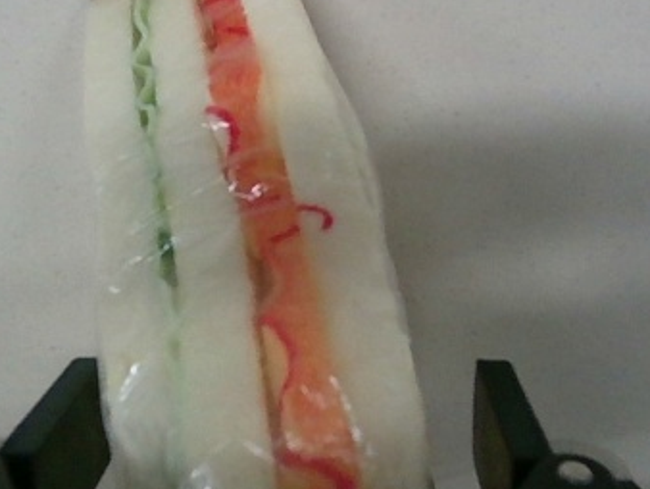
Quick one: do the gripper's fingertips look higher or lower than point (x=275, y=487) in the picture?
Higher.
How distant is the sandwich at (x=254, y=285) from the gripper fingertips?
5.3 cm.
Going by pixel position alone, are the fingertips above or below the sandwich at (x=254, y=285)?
Below.
